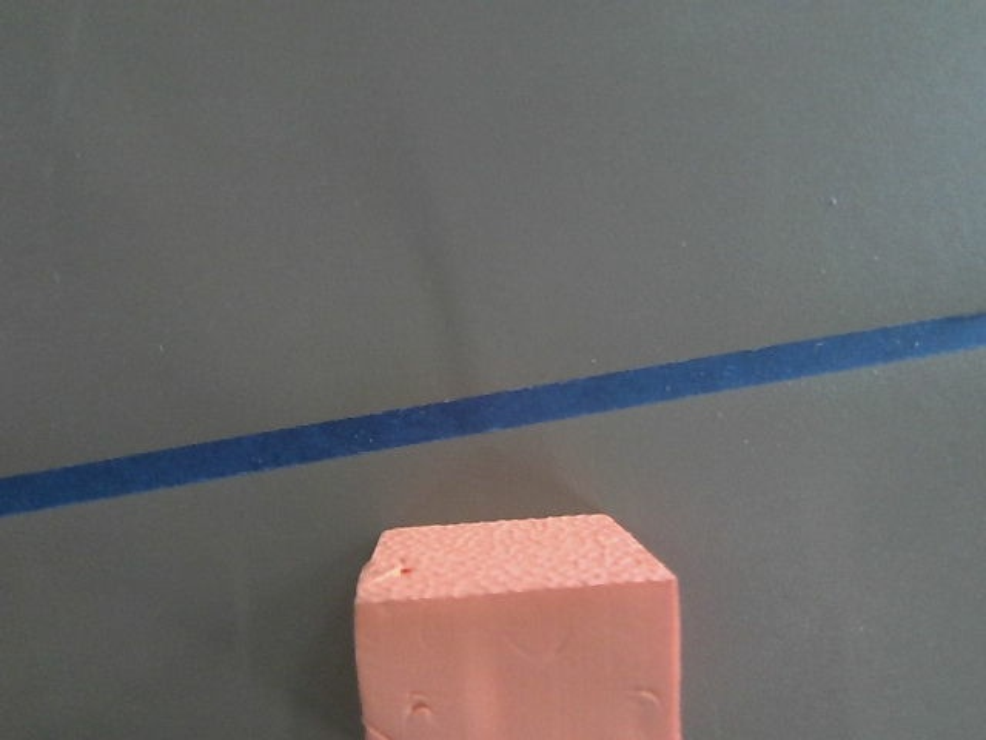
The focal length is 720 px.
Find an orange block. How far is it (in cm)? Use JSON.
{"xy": [526, 628], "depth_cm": 12.8}
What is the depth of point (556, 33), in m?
0.189
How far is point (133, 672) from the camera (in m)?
0.180
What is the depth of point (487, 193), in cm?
18.7
